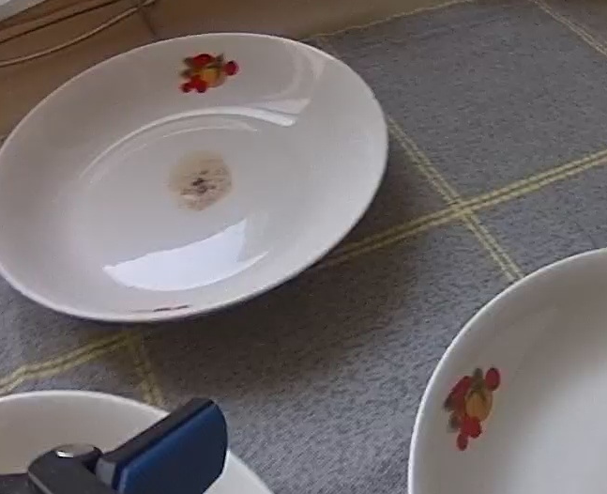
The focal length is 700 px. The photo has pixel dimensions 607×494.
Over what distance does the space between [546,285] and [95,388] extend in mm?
169

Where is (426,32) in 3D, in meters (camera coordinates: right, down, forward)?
(0.069, -0.126, 0.396)

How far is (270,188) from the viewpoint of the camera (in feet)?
1.012

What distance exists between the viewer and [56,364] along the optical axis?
26.4 cm

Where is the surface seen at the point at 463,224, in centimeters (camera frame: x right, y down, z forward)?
(6.7, -0.9, 29.2)

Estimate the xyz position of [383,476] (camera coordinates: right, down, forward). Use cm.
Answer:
(2.4, 7.5, 22.1)

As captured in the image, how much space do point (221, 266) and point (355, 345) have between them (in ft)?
0.213

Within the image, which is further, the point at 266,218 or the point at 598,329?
the point at 266,218

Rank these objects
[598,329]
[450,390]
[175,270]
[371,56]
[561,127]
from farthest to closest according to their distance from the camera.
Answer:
1. [371,56]
2. [561,127]
3. [175,270]
4. [598,329]
5. [450,390]

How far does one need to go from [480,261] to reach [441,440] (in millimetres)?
99

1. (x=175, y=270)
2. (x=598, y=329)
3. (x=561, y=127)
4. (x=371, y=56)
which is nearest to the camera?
(x=598, y=329)

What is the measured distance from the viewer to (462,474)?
0.662 ft

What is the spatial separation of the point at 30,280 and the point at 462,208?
0.181 metres

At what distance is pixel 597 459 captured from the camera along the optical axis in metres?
0.210

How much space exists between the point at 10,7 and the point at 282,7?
6.87 inches

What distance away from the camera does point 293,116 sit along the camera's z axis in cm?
33.1

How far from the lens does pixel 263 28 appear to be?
0.419 meters

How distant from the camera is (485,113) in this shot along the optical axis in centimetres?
34.1

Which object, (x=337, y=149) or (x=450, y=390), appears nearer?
(x=450, y=390)

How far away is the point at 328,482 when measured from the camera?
0.724 feet

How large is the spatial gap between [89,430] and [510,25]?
0.326 meters

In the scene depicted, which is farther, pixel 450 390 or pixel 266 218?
pixel 266 218

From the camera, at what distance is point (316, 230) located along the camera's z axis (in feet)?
0.897
